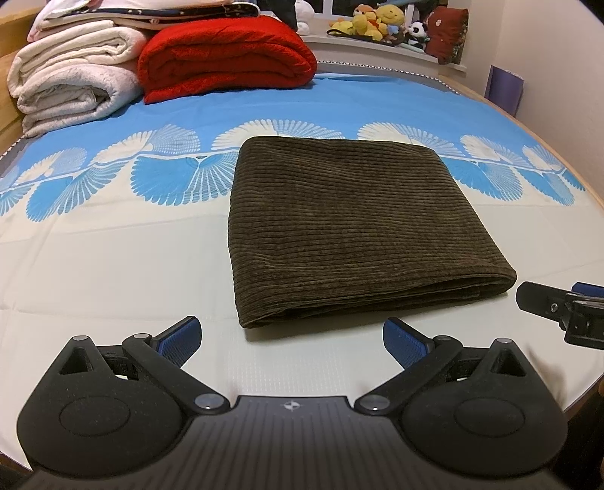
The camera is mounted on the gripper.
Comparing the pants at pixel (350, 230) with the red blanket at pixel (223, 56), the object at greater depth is the red blanket.
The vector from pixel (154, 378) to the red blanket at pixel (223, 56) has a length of 91.4 cm.
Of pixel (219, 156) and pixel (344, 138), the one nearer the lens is pixel (219, 156).
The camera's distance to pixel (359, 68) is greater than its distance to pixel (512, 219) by 73.2 cm.
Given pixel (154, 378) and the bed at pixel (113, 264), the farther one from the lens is the bed at pixel (113, 264).
